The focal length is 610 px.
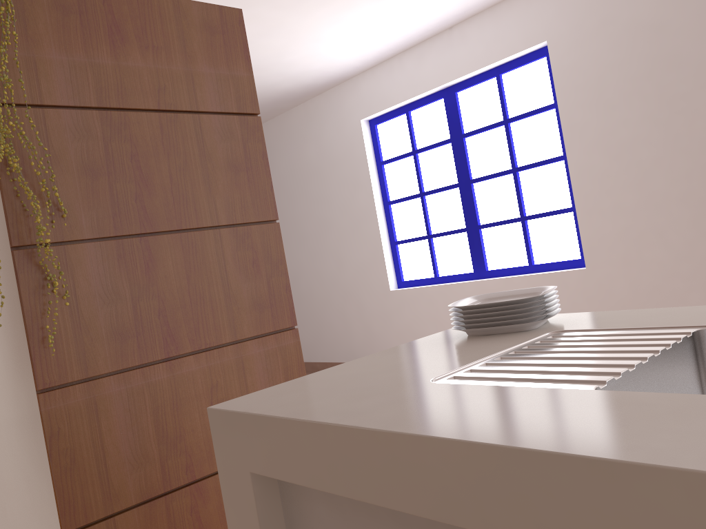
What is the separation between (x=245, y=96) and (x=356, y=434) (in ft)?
5.66

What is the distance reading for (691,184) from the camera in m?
3.29

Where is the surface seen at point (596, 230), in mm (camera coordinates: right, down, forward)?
(1477, -207, 3705)

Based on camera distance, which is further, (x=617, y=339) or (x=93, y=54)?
(x=93, y=54)

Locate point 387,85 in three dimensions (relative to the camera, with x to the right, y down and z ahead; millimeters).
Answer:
(267, -1401, 4788)

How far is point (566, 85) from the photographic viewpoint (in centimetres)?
372

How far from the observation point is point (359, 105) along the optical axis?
16.5 feet

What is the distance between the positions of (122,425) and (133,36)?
1223 mm

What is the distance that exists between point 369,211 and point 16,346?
3.59m

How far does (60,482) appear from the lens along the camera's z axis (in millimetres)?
1685

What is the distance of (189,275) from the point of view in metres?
2.01

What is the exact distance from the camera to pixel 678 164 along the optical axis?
332cm

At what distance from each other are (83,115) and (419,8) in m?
2.62

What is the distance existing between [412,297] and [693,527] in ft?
14.5

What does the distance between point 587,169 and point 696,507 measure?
350 centimetres

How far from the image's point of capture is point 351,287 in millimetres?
5410

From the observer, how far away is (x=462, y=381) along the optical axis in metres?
0.94

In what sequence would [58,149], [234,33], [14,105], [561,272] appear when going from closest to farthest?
1. [14,105]
2. [58,149]
3. [234,33]
4. [561,272]

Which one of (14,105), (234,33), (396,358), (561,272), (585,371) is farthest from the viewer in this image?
(561,272)

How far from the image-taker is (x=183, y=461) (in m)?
1.92

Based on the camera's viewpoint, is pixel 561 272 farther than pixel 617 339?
Yes

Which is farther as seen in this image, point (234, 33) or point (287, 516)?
point (234, 33)

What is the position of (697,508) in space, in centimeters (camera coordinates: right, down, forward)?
(27, 19, 48)
